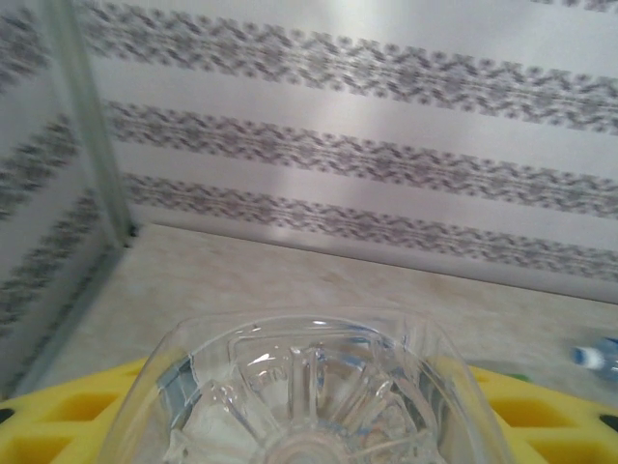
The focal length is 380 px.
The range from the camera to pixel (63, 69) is 507 millimeters.
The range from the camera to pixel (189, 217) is 713 millimeters.
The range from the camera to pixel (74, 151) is 572 millimeters.
